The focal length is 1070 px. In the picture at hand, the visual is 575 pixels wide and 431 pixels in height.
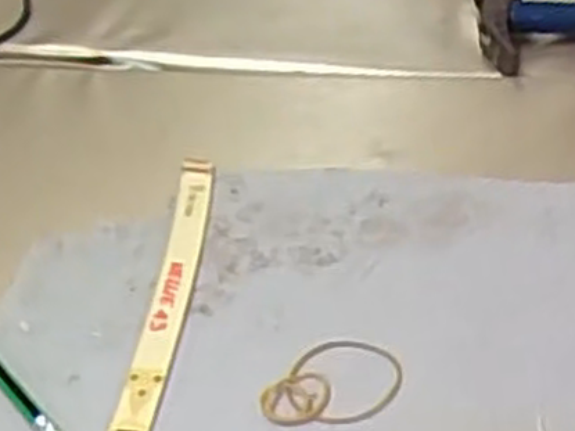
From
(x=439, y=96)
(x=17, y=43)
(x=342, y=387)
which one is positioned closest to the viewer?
(x=342, y=387)

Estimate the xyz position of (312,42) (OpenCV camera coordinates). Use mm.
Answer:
(16, -108, 670)

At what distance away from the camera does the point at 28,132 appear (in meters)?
0.63

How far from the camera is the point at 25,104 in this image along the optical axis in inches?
25.73

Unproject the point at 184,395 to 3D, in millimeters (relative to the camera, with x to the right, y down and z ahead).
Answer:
(-44, 76, 451)

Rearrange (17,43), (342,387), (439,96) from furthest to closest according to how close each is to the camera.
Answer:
(17,43) > (439,96) > (342,387)

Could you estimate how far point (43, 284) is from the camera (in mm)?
509

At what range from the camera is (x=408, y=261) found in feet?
1.64

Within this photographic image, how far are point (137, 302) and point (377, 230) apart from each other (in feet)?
0.39

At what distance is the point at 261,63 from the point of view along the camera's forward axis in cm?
65.6

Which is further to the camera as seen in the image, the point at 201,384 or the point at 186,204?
the point at 186,204

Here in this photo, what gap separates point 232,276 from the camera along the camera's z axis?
0.51 metres

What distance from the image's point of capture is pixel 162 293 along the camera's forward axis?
1.636ft

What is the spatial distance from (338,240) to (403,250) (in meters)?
0.03

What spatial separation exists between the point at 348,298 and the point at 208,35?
25.9cm

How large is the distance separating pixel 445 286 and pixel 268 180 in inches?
4.76

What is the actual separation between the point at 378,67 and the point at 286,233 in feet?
0.52

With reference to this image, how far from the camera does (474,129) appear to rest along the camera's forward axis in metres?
0.57

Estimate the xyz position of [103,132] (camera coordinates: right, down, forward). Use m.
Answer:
(-0.106, -0.048, 0.620)

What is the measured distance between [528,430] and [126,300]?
194 millimetres

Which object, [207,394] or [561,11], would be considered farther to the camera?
[561,11]

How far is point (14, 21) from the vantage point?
2.272 feet

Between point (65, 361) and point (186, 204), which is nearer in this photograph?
point (65, 361)
